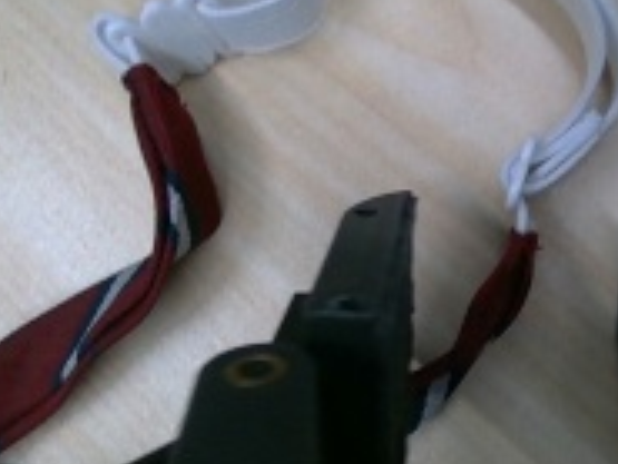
Looking at the point at (309, 378) and the point at (141, 362), the one further back is the point at (141, 362).
The distance from the point at (395, 75) to the point at (141, 362) is 0.063m.
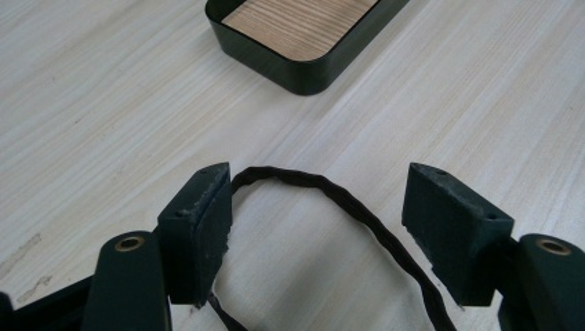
Looking at the point at (191, 221) and the point at (536, 84), the one further back is the point at (536, 84).
The distance from the point at (536, 84) to the point at (54, 54) is 0.349m.
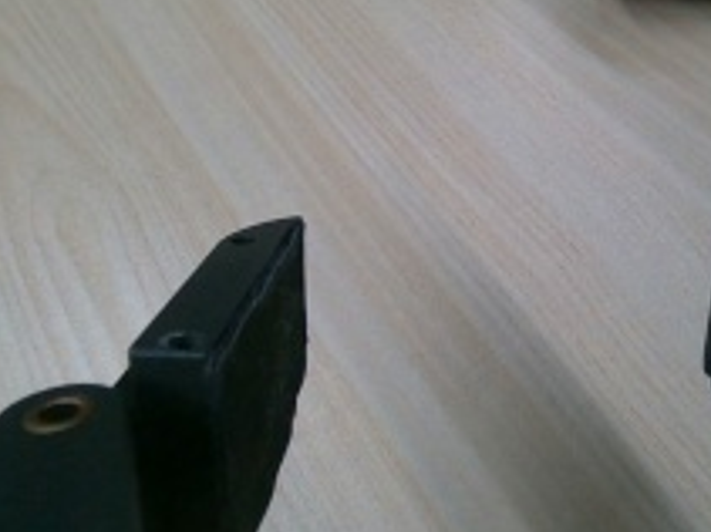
Looking at the point at (11, 244) and the point at (530, 136), the one further back is the point at (11, 244).
The distance from the point at (11, 244) to the point at (315, 314) is 0.085m.
